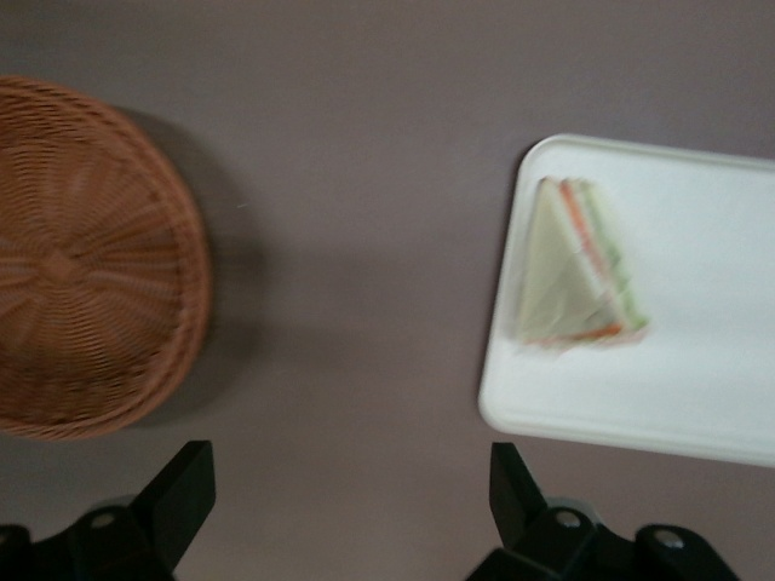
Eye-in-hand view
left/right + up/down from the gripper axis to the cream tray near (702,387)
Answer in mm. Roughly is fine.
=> 299 right, 74 down
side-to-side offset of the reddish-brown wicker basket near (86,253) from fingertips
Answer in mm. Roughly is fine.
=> 253 left
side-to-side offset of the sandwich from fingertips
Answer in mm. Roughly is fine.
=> 174 right
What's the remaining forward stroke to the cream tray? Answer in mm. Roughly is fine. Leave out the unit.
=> 252
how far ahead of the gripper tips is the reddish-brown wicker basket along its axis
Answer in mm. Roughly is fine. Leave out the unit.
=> 259
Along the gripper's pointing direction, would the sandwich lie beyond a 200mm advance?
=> yes
